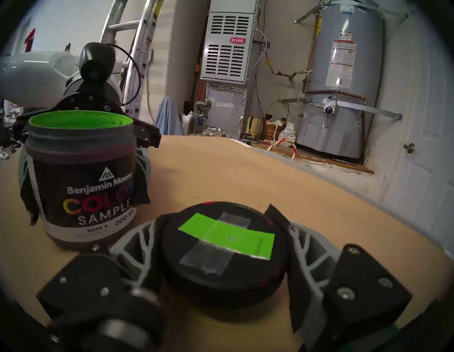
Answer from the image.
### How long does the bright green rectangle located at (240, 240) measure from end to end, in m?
0.050 metres

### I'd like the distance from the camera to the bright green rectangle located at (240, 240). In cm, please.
8.9 centimetres

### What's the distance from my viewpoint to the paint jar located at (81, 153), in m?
0.082 metres

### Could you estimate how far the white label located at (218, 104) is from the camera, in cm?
149.2 centimetres

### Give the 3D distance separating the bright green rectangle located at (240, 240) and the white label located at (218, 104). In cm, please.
154.1 centimetres

